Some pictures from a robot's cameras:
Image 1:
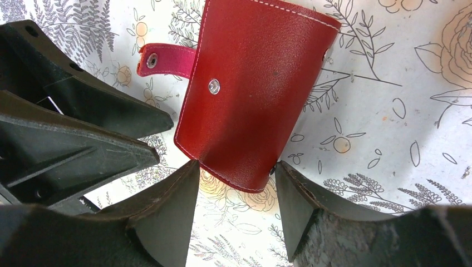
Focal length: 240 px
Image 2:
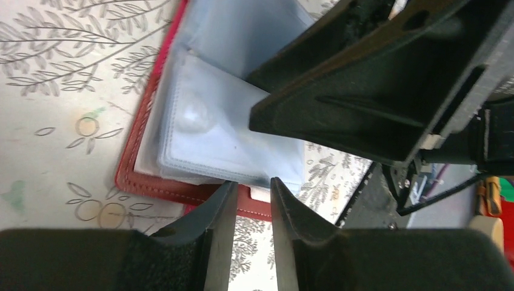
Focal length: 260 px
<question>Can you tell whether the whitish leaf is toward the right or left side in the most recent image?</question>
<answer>left</answer>
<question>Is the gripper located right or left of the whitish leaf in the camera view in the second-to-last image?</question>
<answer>left</answer>
